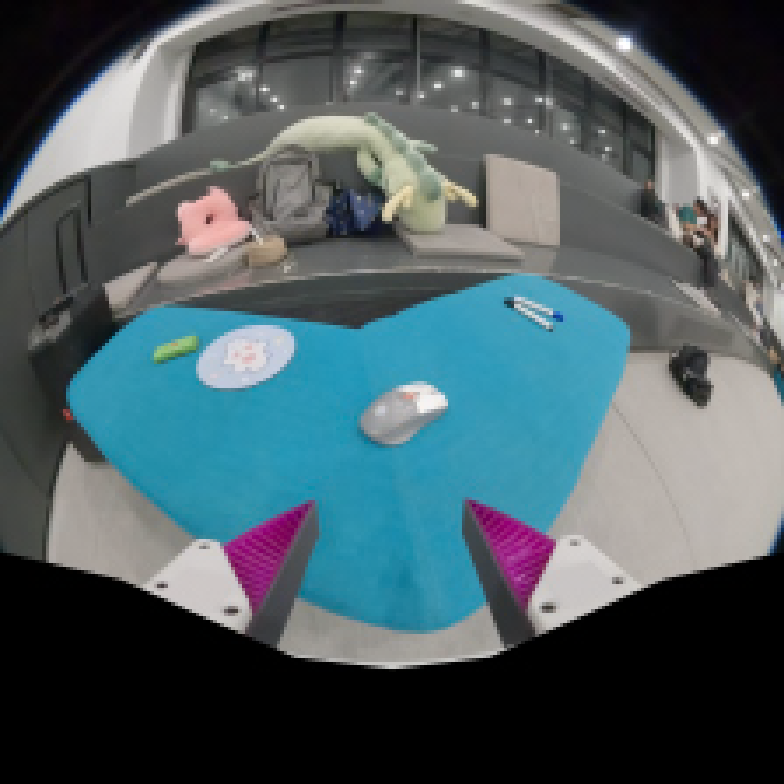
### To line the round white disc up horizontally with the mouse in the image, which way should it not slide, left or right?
left

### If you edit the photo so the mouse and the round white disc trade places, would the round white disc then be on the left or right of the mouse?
right

